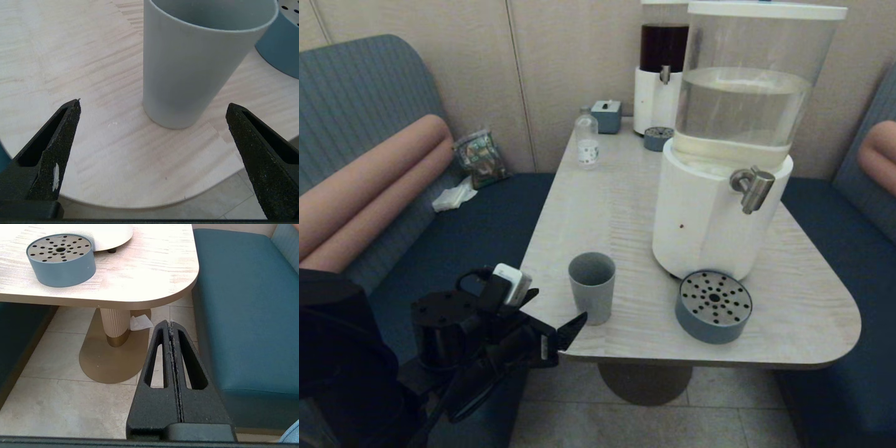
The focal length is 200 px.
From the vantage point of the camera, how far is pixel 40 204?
2.49 inches

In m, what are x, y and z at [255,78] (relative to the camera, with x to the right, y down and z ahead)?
(0.133, -0.043, 0.267)

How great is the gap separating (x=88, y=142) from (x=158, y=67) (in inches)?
3.74

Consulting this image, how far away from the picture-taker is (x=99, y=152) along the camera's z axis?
0.182m

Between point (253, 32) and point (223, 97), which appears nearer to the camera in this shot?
point (253, 32)

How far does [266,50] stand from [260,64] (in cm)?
1.9

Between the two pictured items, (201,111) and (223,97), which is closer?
(201,111)

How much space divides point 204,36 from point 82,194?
0.145 meters

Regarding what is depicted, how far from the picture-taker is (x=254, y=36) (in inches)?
4.64

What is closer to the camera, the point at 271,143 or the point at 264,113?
the point at 271,143

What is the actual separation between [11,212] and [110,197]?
0.108 m

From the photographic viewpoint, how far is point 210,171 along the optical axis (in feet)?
0.608

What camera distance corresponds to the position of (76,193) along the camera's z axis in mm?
160

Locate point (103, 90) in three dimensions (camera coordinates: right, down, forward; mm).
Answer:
(-52, -23, 224)

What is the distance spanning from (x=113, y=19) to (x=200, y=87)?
220 millimetres

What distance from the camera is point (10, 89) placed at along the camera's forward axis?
0.210 m

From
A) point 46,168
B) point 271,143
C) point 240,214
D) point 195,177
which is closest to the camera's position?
point 46,168

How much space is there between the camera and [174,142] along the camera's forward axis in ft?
0.649

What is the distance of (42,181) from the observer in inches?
3.03

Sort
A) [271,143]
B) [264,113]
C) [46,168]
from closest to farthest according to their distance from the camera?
1. [46,168]
2. [271,143]
3. [264,113]

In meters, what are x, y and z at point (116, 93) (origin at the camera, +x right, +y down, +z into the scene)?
(-0.037, -0.021, 0.225)

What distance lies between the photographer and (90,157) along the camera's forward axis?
179mm

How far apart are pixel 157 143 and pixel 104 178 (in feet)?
0.192
